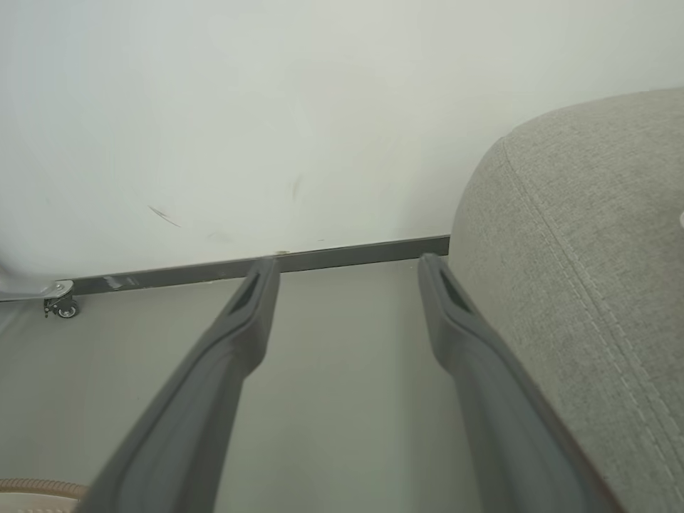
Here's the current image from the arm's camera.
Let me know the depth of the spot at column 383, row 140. 0.522 metres.
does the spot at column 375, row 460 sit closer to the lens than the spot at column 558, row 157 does No.
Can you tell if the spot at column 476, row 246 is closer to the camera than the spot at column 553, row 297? No.
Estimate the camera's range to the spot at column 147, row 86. 0.479 metres.
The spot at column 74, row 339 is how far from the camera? 0.679 metres.
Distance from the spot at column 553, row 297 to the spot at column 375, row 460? 0.341 metres.
